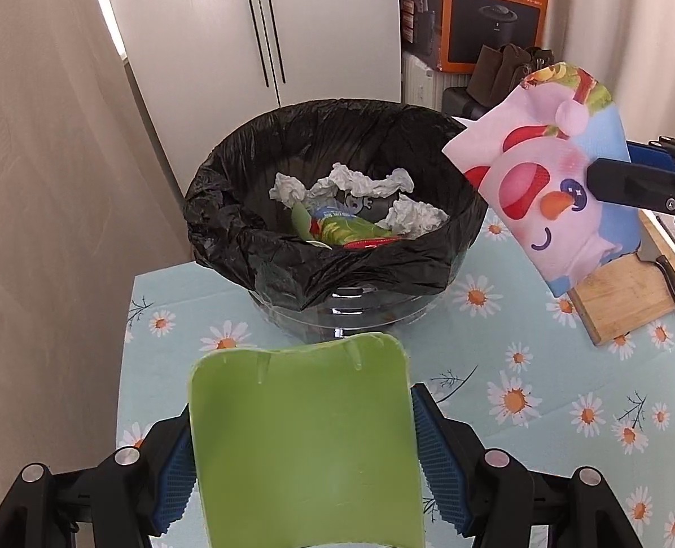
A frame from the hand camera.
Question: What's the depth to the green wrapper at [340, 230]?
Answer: 0.316 metres

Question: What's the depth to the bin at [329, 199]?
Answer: 0.382 metres

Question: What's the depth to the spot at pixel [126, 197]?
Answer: 0.828 metres

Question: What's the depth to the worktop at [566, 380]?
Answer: 0.325 metres

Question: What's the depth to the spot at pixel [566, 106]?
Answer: 0.110 metres

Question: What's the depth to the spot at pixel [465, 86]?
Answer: 1.060 metres

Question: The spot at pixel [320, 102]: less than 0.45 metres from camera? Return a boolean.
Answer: true

